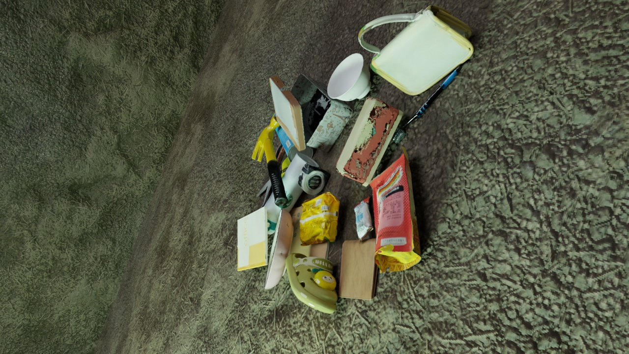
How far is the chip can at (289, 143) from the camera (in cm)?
125.6
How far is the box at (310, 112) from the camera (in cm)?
111.3
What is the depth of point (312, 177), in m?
1.065
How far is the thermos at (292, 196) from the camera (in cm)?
115.8
